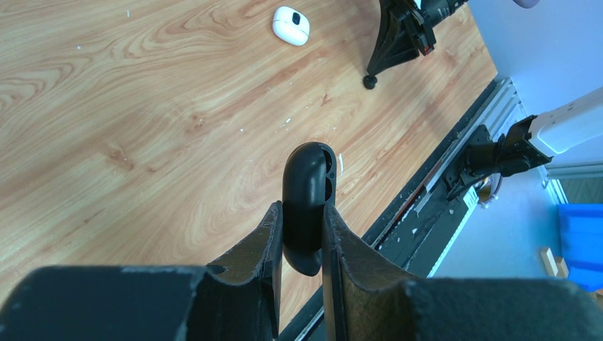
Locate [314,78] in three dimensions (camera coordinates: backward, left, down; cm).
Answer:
(-45.7, -1.1, -14.2)

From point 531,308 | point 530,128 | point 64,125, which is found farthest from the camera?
point 530,128

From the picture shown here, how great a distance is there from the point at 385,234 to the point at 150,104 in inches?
15.38

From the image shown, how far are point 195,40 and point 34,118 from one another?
184mm

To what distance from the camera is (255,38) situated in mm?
412

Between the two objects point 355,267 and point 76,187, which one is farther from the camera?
point 76,187

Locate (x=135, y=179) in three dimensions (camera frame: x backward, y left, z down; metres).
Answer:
(-0.324, 0.182, 0.006)

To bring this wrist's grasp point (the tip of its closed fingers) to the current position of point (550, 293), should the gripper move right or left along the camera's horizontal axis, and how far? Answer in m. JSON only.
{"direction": "right", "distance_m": 0.028}

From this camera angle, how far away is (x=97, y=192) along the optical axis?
0.999ft

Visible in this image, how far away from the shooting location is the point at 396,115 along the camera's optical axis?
1.787 ft

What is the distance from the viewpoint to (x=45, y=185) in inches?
11.17

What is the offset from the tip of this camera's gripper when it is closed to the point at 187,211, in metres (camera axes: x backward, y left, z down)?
(-0.199, 0.134, 0.026)

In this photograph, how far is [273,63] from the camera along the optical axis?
16.66 inches

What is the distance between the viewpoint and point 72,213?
29.3 centimetres

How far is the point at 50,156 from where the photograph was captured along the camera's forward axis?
0.945 feet

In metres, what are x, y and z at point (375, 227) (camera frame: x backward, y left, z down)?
(-0.500, -0.112, 0.088)

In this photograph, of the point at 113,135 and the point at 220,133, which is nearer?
the point at 113,135

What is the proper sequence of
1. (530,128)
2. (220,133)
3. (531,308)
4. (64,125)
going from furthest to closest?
(530,128) → (220,133) → (64,125) → (531,308)

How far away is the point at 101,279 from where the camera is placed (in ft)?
0.11

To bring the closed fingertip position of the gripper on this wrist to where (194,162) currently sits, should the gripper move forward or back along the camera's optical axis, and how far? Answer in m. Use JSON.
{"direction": "forward", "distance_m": 0.208}

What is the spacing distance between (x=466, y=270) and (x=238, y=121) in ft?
1.73

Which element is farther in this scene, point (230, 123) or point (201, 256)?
point (230, 123)

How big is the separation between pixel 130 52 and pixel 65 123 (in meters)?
0.10

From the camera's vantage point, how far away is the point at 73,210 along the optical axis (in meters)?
0.29

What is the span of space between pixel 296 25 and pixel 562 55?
656 millimetres

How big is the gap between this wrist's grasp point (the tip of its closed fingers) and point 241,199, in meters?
0.25

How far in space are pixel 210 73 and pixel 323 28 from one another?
204 millimetres
